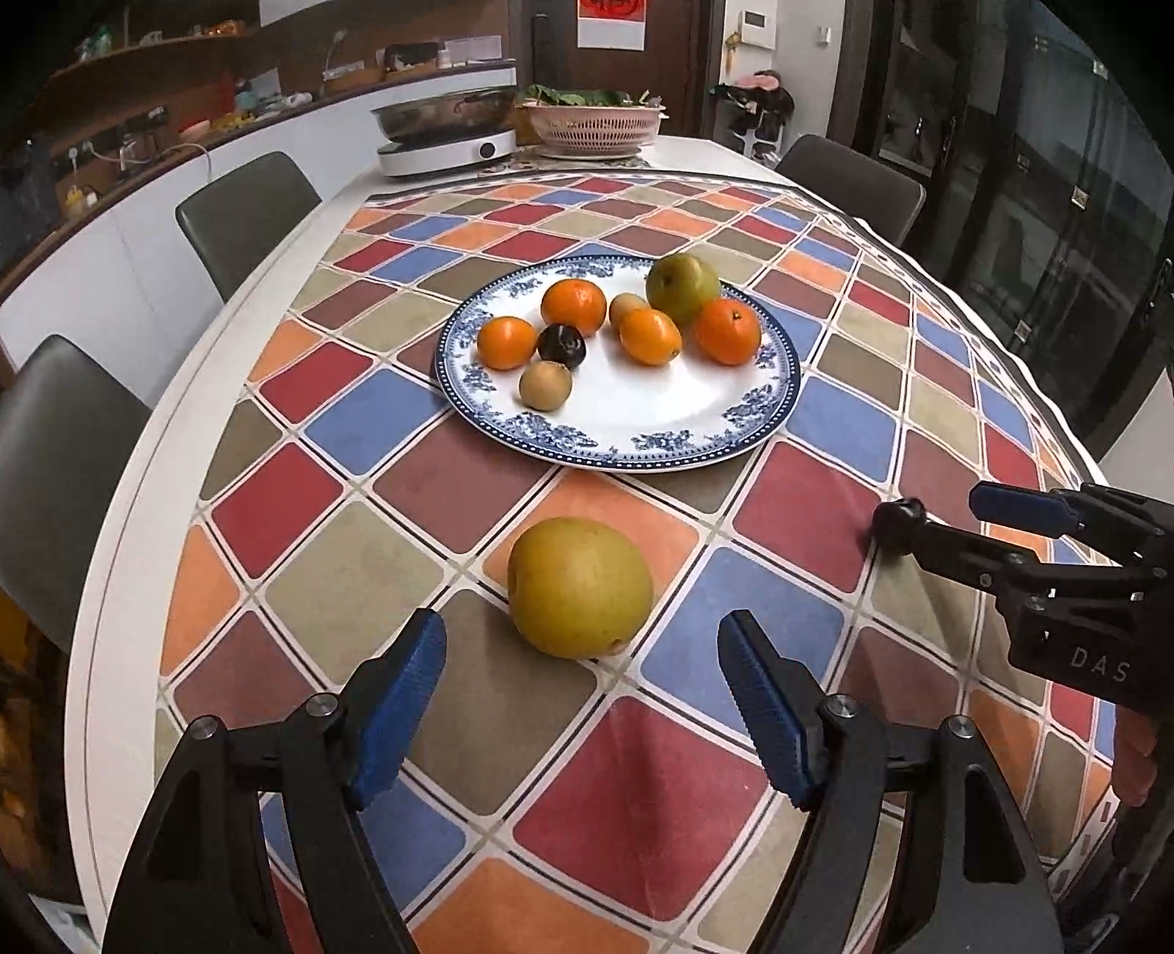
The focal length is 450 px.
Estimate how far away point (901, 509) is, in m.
0.169
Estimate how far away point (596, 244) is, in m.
0.364
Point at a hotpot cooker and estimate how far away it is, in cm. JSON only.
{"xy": [448, 129], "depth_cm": 51.4}
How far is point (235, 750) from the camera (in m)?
0.059
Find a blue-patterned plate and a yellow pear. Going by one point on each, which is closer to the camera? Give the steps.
Blue-patterned plate: at (661, 434), depth: about 21.1 cm
Yellow pear: at (580, 585), depth: about 13.0 cm
Compare the depths: 13.0 < 21.1
Answer: yellow pear
